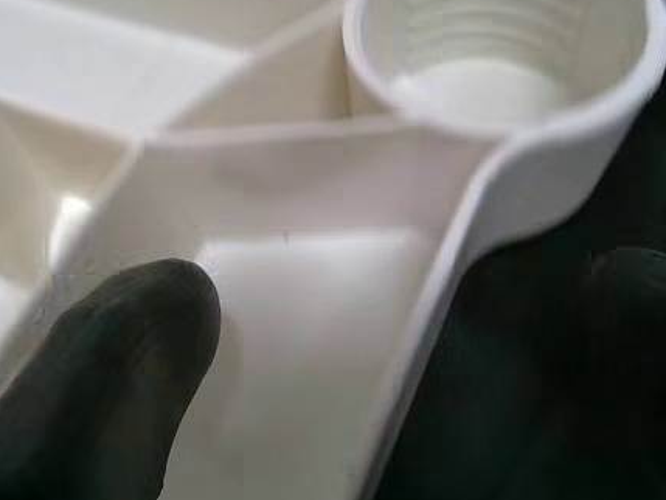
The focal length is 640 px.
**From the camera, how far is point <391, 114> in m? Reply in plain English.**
About 0.117 m.

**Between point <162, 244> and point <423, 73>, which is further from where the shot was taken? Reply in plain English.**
Point <423, 73>, I'd say.

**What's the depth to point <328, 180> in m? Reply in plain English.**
Close to 0.124 m.

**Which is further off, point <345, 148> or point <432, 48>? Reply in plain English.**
Point <432, 48>, it's more distant.

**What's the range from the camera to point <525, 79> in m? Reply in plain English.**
I'd say 0.145 m.

